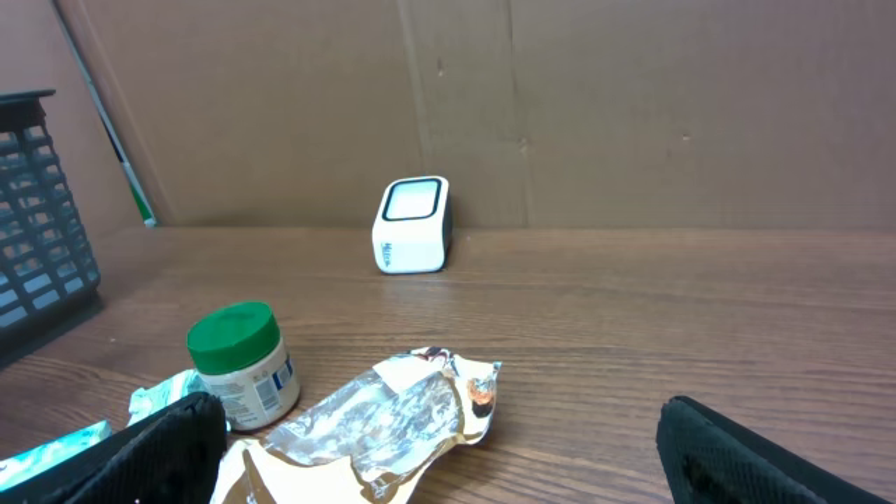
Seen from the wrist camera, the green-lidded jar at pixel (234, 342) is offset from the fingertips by 0.154 meters left.
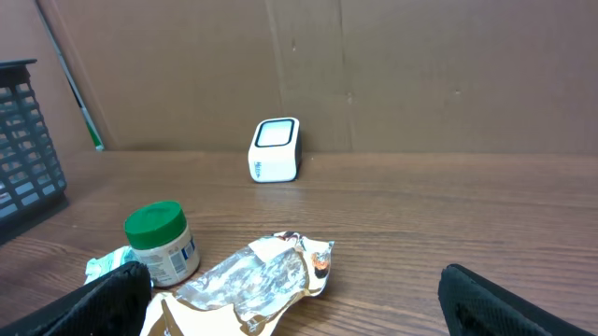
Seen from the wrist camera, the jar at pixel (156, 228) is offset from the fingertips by 0.154 meters left.
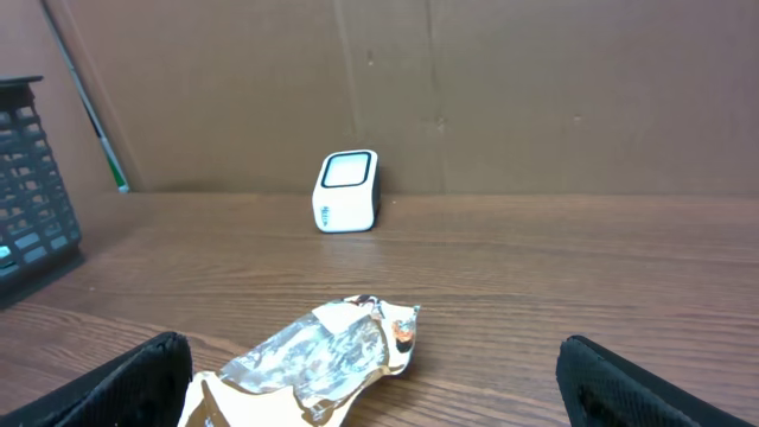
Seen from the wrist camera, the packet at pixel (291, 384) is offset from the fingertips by 0.065 meters left.
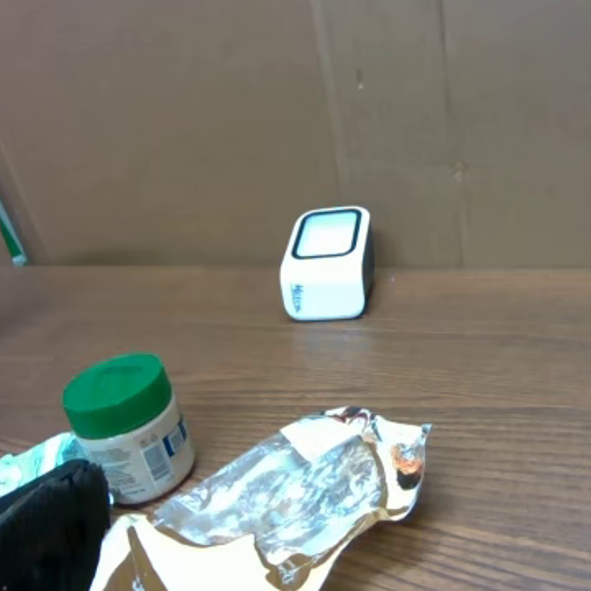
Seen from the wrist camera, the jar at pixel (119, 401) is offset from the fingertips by 0.154 meters left.
